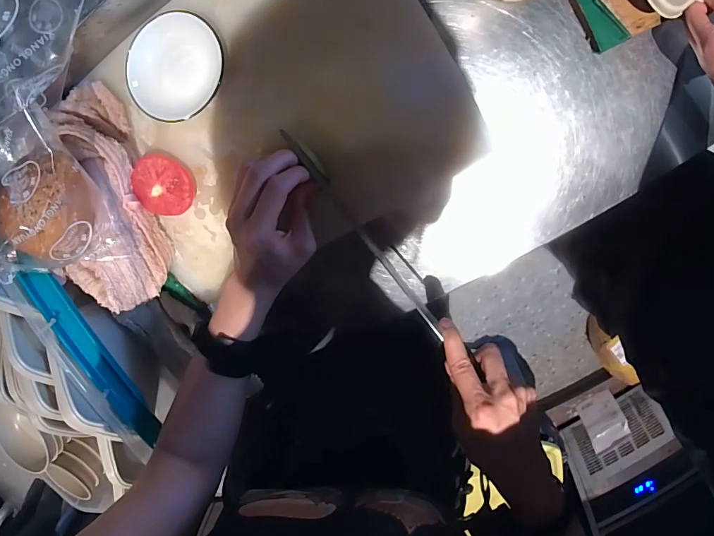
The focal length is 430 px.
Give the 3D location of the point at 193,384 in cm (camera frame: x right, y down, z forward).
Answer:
(-15.0, 11.1, 37.1)

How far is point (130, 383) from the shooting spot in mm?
395

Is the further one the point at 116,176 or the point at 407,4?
the point at 116,176

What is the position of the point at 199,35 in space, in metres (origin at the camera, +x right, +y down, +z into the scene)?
(-0.139, -0.202, 0.321)

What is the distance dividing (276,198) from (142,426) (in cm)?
28.8

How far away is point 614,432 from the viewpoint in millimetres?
1162

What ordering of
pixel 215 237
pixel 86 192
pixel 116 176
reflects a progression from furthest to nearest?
pixel 215 237, pixel 116 176, pixel 86 192

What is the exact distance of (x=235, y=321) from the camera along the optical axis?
1.223ft

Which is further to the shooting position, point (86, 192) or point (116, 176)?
point (116, 176)

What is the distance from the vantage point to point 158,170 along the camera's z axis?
0.37m

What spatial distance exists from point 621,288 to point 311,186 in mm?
477

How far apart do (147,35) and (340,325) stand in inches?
14.29

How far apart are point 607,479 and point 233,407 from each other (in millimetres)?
1242

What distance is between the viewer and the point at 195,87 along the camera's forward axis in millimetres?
345

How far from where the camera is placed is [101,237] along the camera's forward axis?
0.34 m

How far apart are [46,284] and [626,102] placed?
0.59 m

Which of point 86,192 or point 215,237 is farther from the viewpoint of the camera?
point 215,237

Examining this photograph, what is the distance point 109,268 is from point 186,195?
10.2cm

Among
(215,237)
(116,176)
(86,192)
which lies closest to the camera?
(86,192)

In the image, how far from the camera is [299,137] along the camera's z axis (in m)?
0.35

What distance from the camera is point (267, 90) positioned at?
34.1cm

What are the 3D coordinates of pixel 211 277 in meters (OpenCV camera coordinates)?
(-0.149, 0.011, 0.426)

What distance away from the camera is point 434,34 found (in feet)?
1.06
